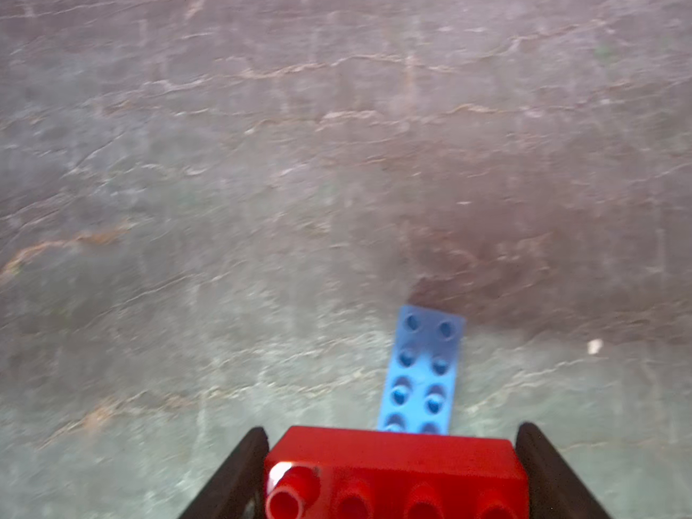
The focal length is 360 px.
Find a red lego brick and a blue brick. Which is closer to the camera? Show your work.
Red lego brick: at (376, 502), depth ~ 7.5 cm
Blue brick: at (429, 331), depth ~ 17.4 cm
Comparison: 7.5 < 17.4
Answer: red lego brick
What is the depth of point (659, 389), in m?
0.177
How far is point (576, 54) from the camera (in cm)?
22.3
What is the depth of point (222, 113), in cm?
23.8
